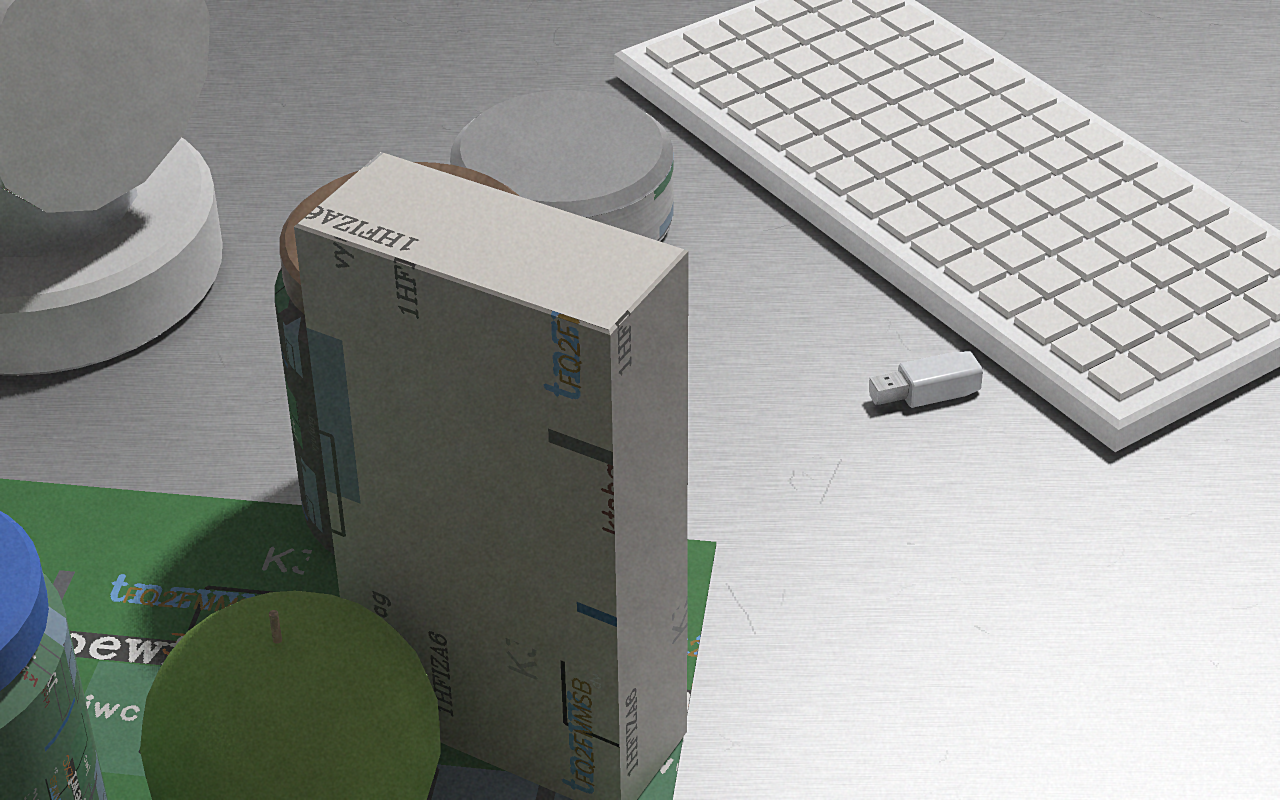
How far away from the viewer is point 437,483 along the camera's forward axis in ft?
2.128

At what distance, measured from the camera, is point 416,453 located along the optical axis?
646mm

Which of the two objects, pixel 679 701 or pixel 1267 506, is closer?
pixel 679 701

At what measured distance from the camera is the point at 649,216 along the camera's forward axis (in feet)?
2.950

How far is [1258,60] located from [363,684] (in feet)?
1.805

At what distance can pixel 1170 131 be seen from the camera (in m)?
0.976

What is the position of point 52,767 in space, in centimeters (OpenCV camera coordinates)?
(-14.2, 8.9, 57.9)

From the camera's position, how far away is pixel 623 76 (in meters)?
1.005

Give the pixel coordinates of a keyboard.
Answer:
(985,201)

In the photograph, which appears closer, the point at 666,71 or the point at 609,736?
the point at 609,736

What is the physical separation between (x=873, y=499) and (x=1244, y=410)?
0.141 meters

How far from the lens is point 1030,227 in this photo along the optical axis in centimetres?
89.6

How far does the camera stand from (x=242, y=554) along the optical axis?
0.785m

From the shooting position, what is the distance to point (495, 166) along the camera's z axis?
2.949ft

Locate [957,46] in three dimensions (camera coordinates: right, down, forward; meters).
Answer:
(0.132, -0.147, 0.997)

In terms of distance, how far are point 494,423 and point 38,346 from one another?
28.7 centimetres

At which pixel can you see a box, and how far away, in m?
[509, 463], 0.629 m

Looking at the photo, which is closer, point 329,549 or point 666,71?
point 329,549

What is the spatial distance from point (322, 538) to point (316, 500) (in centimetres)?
1.6
